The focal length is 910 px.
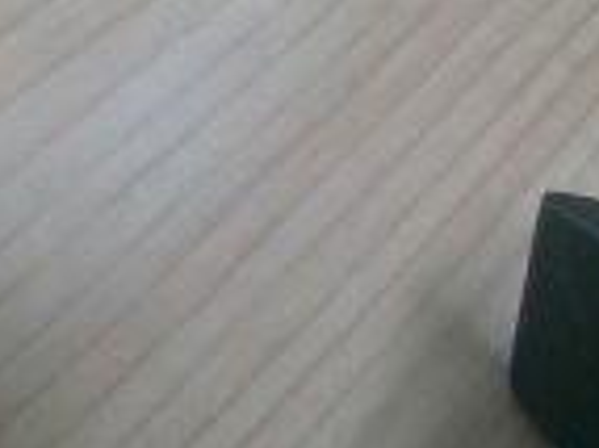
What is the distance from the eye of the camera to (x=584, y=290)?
0.272ft

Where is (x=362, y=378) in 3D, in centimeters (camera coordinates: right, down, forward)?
(0.7, 1.8, 10.9)

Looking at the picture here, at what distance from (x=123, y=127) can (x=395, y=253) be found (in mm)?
38

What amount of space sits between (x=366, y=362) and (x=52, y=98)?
5.3cm

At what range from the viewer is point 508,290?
0.386ft

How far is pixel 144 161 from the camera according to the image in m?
0.117

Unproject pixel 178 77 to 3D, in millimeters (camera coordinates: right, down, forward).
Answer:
(-17, -20, 123)

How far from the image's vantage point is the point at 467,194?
0.122 m

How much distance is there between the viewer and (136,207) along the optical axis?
114 mm

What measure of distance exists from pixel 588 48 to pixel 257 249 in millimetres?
58

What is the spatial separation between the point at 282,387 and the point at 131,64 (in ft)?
0.159

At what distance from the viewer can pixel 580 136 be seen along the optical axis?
0.130 metres

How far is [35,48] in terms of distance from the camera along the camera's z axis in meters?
0.121

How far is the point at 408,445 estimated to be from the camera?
4.20 inches

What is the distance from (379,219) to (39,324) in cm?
4.4

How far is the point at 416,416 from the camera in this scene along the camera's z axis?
108mm

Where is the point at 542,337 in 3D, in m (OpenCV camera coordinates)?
(0.022, 0.011, 0.090)

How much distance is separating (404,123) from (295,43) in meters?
0.019
